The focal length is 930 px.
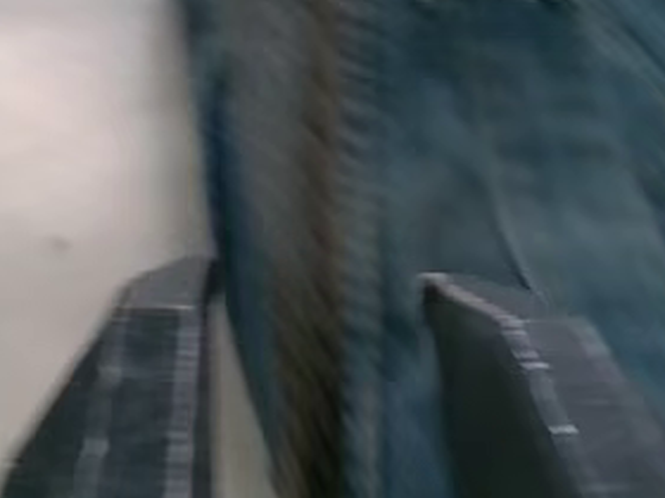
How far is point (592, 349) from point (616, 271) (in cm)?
17.0

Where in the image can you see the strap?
(288, 145)

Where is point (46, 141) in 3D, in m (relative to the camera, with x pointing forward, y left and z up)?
(0.272, 0.086, 0.032)

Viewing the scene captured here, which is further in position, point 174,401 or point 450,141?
point 450,141

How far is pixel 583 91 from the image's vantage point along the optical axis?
27.8 cm

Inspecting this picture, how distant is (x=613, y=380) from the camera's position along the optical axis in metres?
0.075

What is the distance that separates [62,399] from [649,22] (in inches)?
10.75

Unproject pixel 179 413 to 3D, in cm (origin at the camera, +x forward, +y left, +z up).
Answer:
(6.8, 1.1, -1.2)

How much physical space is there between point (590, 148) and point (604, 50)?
0.140 feet

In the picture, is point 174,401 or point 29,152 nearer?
point 174,401

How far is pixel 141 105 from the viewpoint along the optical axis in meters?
0.282

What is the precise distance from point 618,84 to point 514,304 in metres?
0.214

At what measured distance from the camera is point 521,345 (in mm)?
78

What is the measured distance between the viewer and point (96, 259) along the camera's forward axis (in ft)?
0.825

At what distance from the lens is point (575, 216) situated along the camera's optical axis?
0.250 metres

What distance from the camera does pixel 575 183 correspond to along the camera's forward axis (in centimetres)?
25.7

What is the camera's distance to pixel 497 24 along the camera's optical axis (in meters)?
0.289
